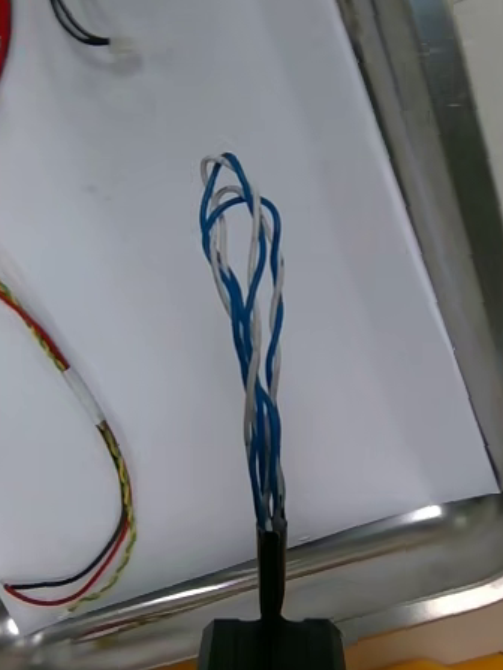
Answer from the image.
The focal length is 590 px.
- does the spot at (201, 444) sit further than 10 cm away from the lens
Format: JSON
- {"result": true}
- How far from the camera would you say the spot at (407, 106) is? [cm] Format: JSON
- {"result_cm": 18}
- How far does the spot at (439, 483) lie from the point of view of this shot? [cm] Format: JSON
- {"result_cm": 23}
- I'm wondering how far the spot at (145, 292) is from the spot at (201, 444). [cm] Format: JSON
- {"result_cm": 6}
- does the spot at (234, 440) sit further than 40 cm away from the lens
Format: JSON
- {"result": false}
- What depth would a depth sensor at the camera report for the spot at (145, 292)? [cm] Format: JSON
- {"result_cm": 22}
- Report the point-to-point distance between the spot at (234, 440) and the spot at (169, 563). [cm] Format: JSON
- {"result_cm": 6}
